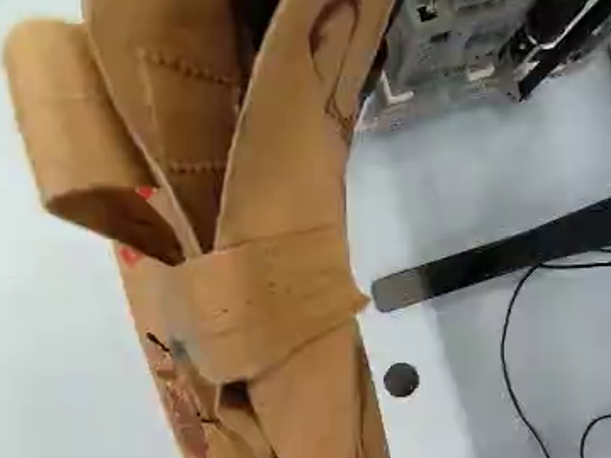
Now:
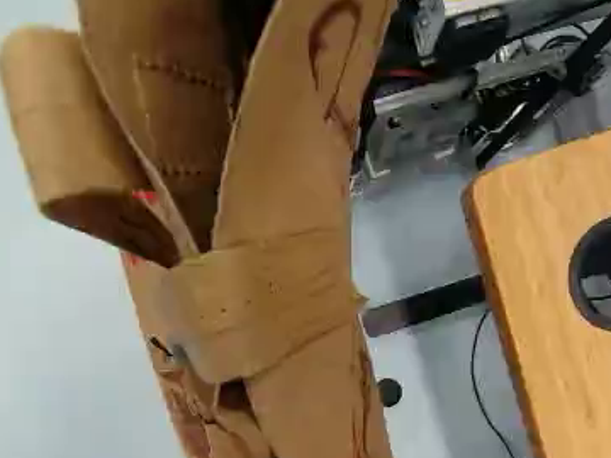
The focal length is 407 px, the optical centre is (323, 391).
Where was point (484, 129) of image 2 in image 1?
[533, 42]
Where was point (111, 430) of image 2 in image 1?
[62, 427]
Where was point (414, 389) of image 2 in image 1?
[434, 374]
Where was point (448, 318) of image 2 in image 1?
[476, 289]
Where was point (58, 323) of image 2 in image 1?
out of view
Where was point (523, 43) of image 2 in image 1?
out of view
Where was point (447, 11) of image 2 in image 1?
out of view
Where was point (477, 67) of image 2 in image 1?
out of view
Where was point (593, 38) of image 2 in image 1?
out of view
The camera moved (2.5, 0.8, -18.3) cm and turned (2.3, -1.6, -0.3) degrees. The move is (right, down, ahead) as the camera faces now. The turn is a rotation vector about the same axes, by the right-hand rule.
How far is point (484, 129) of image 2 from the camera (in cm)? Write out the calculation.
Same point in image 1: (533, 42)
Lens distortion: too large to triangulate
Depth by eye ≈ 83.5 cm
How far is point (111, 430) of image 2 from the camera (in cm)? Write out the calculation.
Same point in image 1: (62, 427)
Lens distortion: small
Without the rotation = (62, 427) rotated by (-2.3, 1.6, 0.3) degrees = (76, 441)
Disparity in x = 76 - 111 = -35 px
Pixels from centre = 76 - 323 = -247 px
Depth = (focal length · move right - pixels from centre · move ahead) / disparity = (407 · 2.5 - (-247) · (-18.3)) / (-35) = (1017.5 - 4520.1) / (-35) = -3502.6 / (-35) = 100.1 cm
